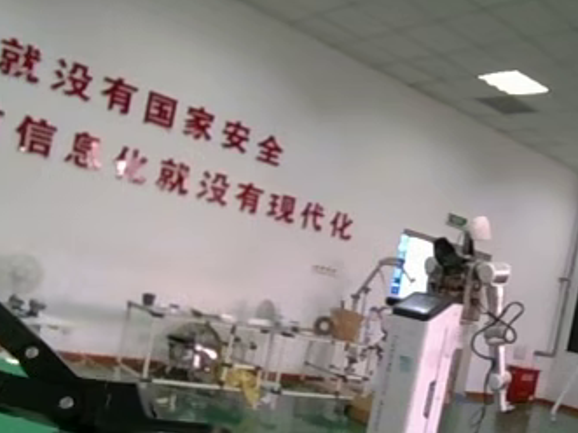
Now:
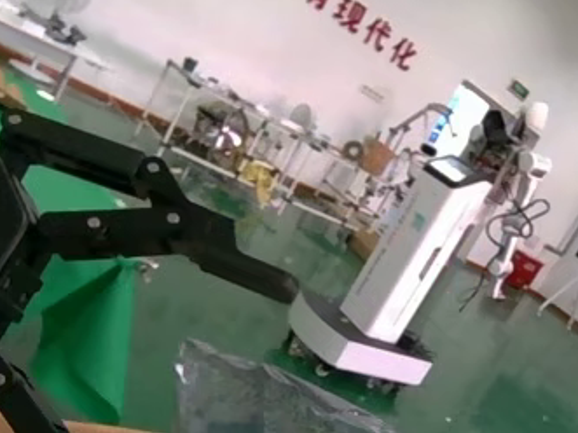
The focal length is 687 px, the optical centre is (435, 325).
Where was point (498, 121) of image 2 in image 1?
[446, 247]
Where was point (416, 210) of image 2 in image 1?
[399, 353]
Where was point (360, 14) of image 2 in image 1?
[291, 205]
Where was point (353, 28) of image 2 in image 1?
[289, 219]
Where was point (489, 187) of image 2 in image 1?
[461, 308]
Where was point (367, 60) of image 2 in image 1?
[310, 241]
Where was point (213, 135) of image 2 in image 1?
[189, 356]
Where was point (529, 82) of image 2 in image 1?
[464, 212]
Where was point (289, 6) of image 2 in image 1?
[224, 219]
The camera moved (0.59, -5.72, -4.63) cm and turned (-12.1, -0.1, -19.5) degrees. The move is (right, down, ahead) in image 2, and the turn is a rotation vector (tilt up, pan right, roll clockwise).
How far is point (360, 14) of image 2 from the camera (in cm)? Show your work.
Same point in image 1: (291, 205)
Lens distortion: small
With the camera's turn undone = (291, 205) rotated by (12.1, 0.1, 19.5) degrees = (360, 5)
Disparity in y = 5 − 14 = -9 px, too small to triangulate
Depth by eye ≈ 751.0 cm
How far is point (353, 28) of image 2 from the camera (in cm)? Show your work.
Same point in image 1: (289, 219)
Lens distortion: small
With the camera's turn undone = (289, 219) rotated by (12.1, 0.1, 19.5) degrees = (353, 19)
Disparity in y = 19 − 28 = -9 px, too small to triangulate
Depth by eye ≈ 753.7 cm
